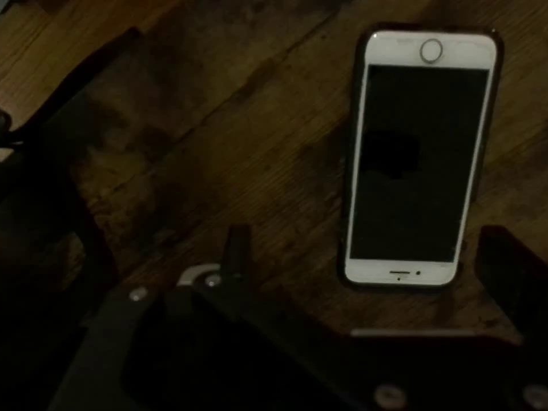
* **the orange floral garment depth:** not in this picture
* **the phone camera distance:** 9 in
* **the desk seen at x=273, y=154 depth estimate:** 9 in
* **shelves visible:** no
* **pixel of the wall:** not in the image
